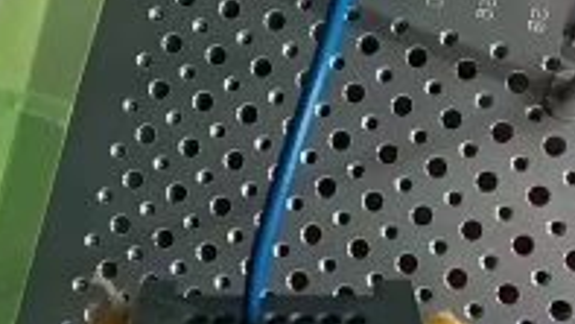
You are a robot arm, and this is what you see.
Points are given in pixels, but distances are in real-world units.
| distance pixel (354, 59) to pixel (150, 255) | 11.7 cm |
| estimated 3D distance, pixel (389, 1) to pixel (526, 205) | 9.8 cm |
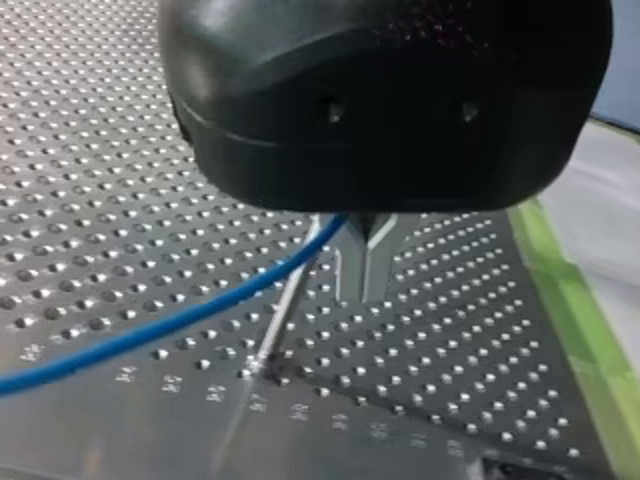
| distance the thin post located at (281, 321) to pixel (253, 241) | 10.5 cm |
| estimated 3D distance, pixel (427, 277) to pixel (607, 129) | 61.9 cm |
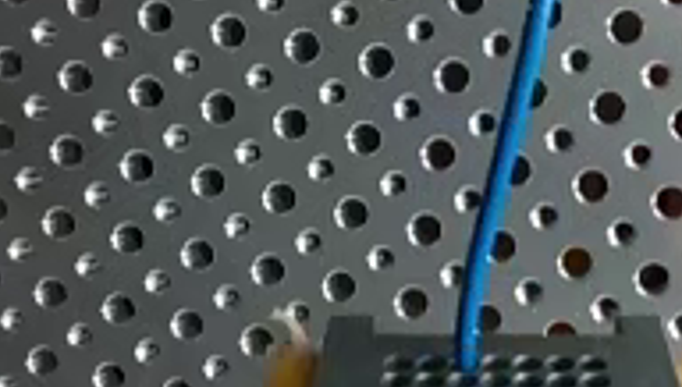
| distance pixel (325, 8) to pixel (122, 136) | 6.6 cm |
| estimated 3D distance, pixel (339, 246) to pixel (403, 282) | 1.9 cm |
